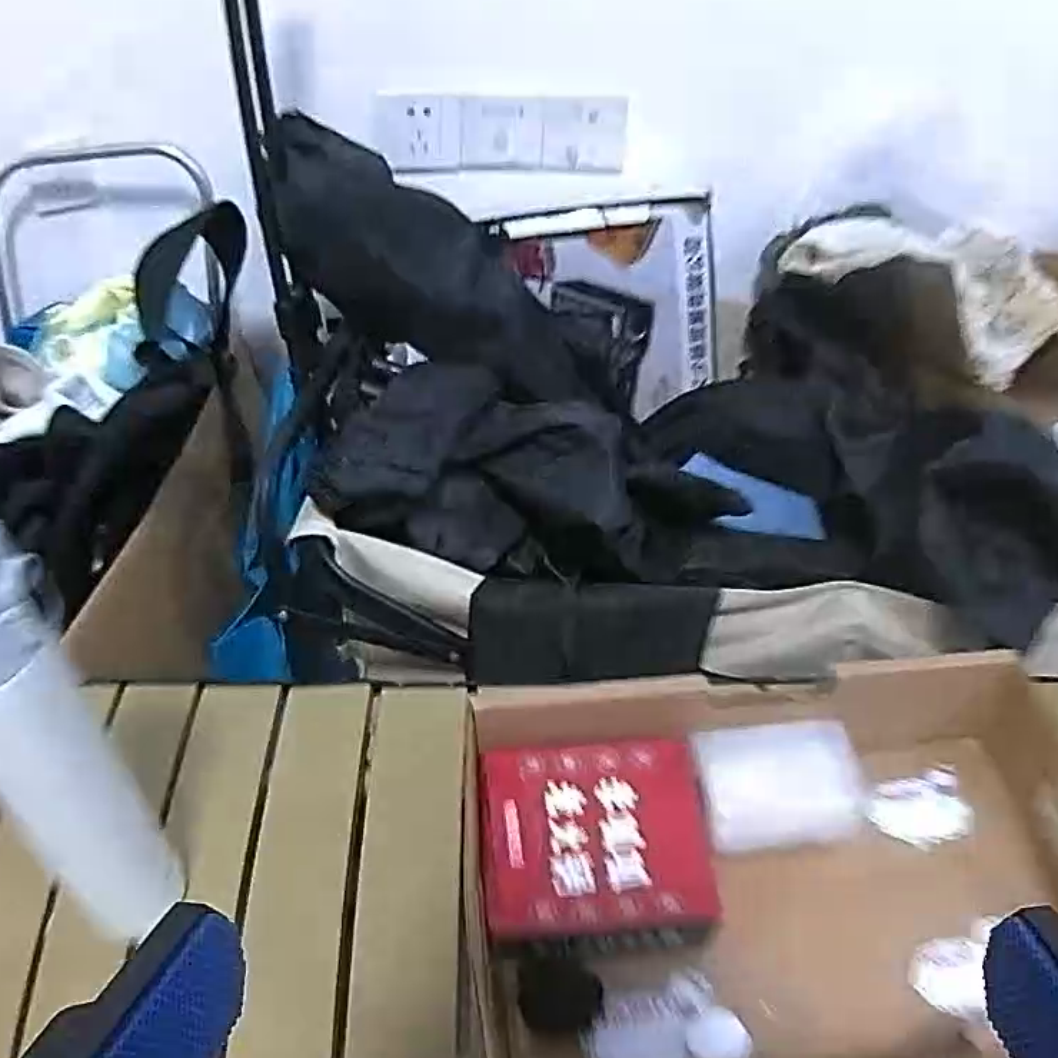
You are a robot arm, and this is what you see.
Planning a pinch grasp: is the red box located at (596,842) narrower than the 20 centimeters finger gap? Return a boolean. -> true
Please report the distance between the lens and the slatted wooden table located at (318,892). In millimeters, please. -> Looks like 411 millimeters.
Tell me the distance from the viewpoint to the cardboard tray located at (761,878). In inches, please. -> Approximately 16.9 inches.
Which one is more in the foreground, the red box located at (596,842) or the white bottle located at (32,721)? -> It looks like the white bottle is nearer.
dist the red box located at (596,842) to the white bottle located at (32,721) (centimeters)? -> Close to 25.3 centimeters.
